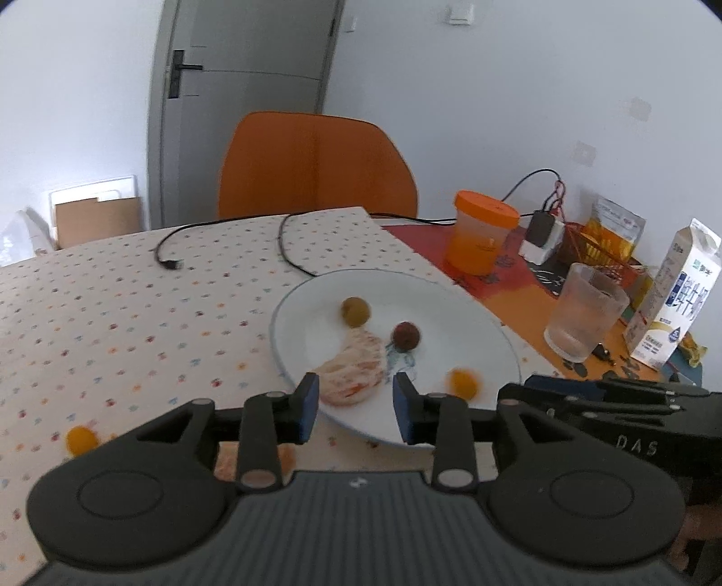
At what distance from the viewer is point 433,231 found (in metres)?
0.604

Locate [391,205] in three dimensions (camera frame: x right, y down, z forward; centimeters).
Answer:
(7.6, -22.6, 76.8)

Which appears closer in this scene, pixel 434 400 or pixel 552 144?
pixel 434 400

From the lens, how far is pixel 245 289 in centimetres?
33.9

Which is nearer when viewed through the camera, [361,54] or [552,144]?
[552,144]

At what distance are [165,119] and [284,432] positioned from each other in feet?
5.258

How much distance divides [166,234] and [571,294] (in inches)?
20.51

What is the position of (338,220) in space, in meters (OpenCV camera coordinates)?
(-0.034, -0.131, 0.534)

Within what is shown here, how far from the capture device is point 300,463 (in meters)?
0.196

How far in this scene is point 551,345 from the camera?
36.2cm

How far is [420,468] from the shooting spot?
208 millimetres

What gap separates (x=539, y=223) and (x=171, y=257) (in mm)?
622

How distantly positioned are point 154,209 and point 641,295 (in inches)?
72.48

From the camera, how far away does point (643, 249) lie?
57.4cm

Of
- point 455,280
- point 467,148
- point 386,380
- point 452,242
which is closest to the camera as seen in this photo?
point 386,380

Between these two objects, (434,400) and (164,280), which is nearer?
(434,400)

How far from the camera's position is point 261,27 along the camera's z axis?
1.124 m

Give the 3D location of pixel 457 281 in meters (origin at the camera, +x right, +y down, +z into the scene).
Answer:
(0.139, -0.029, 0.459)

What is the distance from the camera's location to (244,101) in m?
1.318

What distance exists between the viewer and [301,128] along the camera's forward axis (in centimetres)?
67.0

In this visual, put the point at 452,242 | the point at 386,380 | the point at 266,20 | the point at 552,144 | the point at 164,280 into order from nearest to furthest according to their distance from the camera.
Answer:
the point at 386,380
the point at 164,280
the point at 452,242
the point at 552,144
the point at 266,20

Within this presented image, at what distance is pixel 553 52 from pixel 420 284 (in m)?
0.829

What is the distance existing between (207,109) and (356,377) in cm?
154.0
